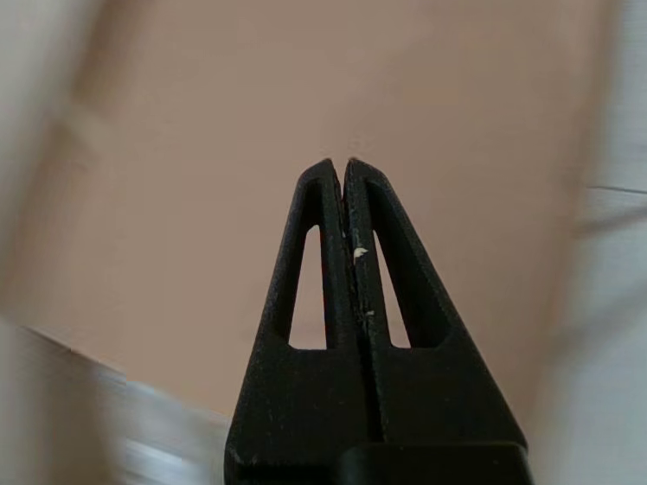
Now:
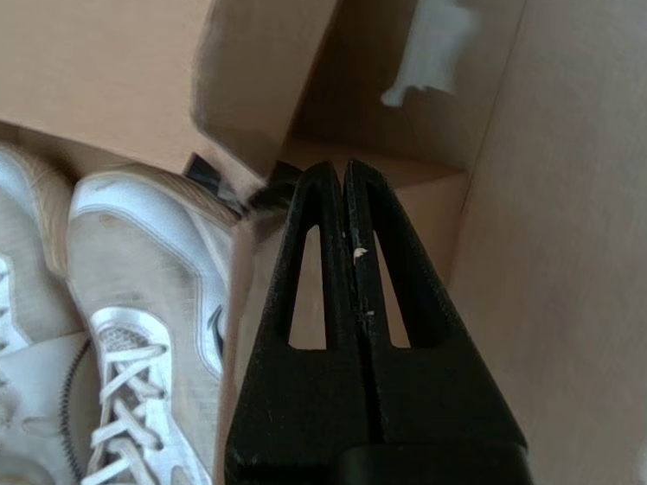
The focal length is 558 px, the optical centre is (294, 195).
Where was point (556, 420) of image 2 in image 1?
out of view
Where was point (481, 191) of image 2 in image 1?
hidden
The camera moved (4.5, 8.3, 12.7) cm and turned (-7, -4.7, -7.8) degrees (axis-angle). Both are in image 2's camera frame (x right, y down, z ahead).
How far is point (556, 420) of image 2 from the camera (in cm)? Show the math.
Match in image 1: out of view, so can't triangulate
Estimated depth ~ 19.9 cm
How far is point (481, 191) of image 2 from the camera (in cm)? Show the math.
Match in image 1: hidden, so can't triangulate
Estimated depth ~ 20.2 cm
